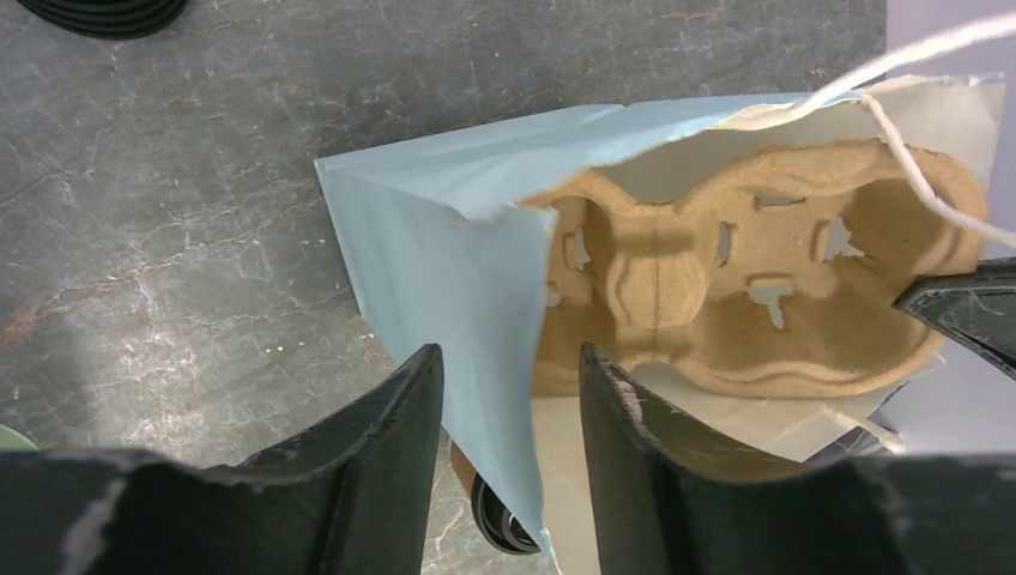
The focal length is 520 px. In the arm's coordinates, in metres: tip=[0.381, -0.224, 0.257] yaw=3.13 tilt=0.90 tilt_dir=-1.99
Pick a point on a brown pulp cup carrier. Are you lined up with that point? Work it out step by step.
Brown pulp cup carrier: pixel (651, 286)
Where the gripper would land if lowered straight down: (363, 293)
Offset right in the picture ≈ 0.072 m
Offset up in the picture ≈ 0.015 m
Picture right, in the arm's axes = (cos(yaw), sin(yaw)) = (cos(3.13), sin(3.13)) = (-1.000, 0.012)
Picture up, in the arm's axes = (-sin(yaw), cos(yaw)) = (-0.012, -1.000)
Move = offset right × picture right + offset up × picture up = 0.072 × (-1.000, 0.012) + 0.015 × (-0.012, -1.000) = (-0.072, -0.014) m
Target = tip + move = (0.381, -0.224) + (-0.072, -0.014) = (0.309, -0.238) m
Length of the move = √((-0.072)² + (-0.014)²) = 0.073 m
Lined up (within 0.02 m)? 0.073 ≥ 0.02, so no
